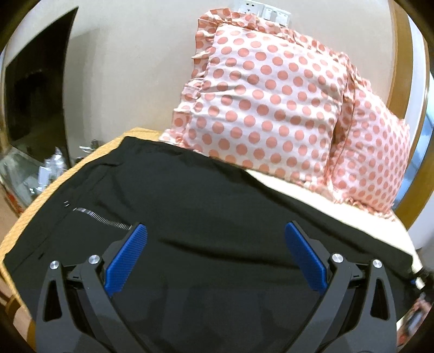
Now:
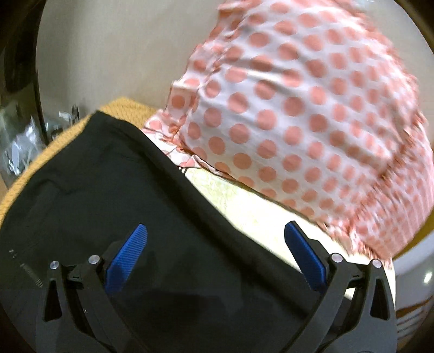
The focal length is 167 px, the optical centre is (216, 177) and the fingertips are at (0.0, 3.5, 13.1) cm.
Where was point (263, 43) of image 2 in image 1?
[222, 74]
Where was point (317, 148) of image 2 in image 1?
[282, 128]
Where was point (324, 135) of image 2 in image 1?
[283, 119]
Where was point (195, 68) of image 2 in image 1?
[186, 98]
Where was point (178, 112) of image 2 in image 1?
[180, 128]
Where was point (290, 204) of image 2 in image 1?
[281, 173]
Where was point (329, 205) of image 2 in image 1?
[307, 165]
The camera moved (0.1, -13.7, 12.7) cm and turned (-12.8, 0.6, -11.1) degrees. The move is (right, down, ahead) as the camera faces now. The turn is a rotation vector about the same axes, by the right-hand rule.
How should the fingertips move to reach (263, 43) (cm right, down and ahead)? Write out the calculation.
Same point in image 1: (222, 74)
Lens distortion: too large to triangulate
Estimated depth ≈ 17.0 cm
Right of the camera ≈ 6.6 cm
Down from the camera ≈ -18.8 cm
From the fingertips = (right, down, depth) - fingertips = (6.6, -18.8, 17.0) - (0.0, 3.5, 13.1) = (6.6, -22.3, 3.9) cm
If I closed now, would that point be between the fingertips? no
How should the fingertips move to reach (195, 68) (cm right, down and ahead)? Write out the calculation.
Same point in image 1: (186, 98)
Lens distortion: too large to triangulate
Estimated depth ≈ 25.0 cm
Right of the camera ≈ -3.7 cm
Down from the camera ≈ -19.5 cm
From the fingertips = (right, down, depth) - fingertips = (-3.7, -19.5, 25.0) - (0.0, 3.5, 13.1) = (-3.7, -23.0, 11.9) cm
If I closed now, would that point be between the fingertips? no
